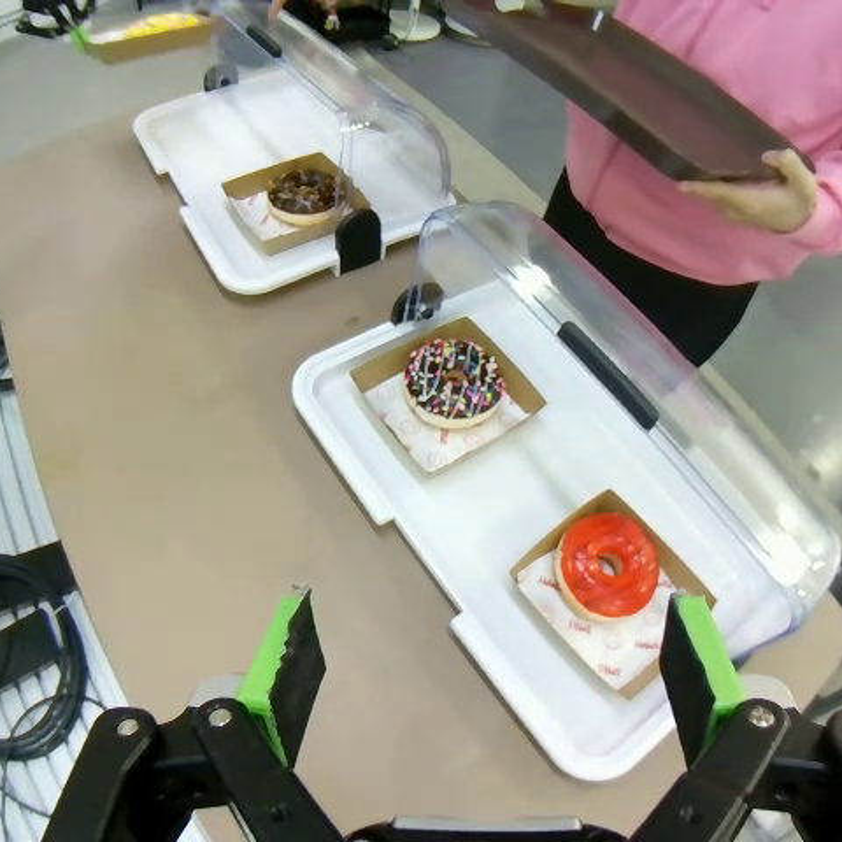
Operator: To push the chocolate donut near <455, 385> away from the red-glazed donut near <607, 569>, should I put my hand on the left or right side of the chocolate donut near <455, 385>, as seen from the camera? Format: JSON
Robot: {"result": "right"}
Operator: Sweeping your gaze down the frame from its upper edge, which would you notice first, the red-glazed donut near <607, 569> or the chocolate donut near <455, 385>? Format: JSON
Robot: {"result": "the chocolate donut"}
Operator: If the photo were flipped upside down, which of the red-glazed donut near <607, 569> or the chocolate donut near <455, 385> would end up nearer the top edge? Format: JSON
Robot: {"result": "the red-glazed donut"}
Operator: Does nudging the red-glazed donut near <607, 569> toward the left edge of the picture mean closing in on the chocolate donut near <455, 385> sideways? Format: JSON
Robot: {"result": "yes"}
